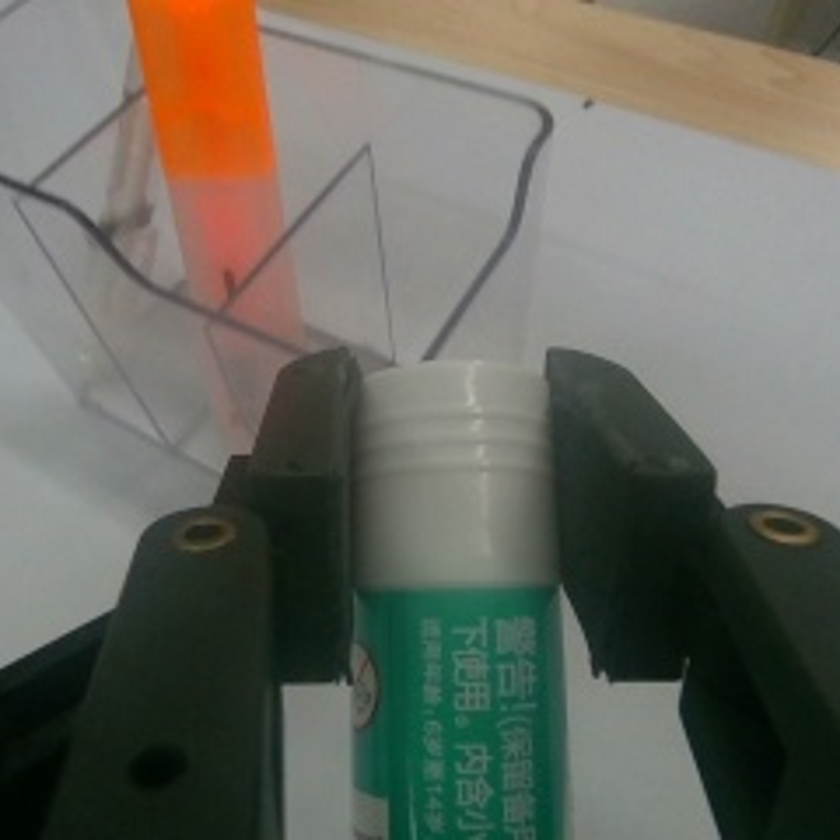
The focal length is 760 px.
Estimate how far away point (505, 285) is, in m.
0.151
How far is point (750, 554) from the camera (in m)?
0.068
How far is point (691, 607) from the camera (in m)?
0.077
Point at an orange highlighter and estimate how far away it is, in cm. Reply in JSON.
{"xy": [197, 36], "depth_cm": 14.7}
